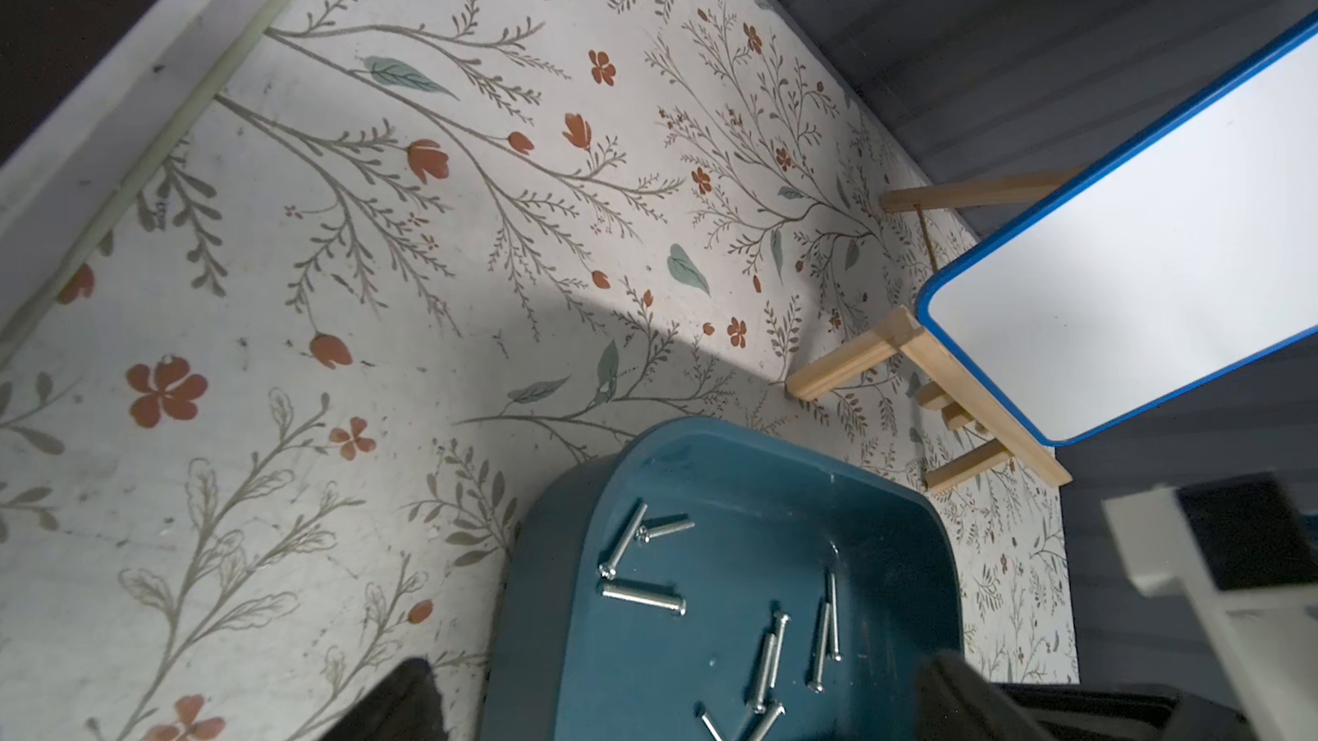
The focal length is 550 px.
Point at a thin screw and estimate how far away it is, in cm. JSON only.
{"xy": [627, 537], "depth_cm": 22.0}
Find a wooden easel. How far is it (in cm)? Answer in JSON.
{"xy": [949, 376], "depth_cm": 28.0}
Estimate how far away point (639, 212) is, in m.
0.26
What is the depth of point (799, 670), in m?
0.28
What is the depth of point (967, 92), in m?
0.48
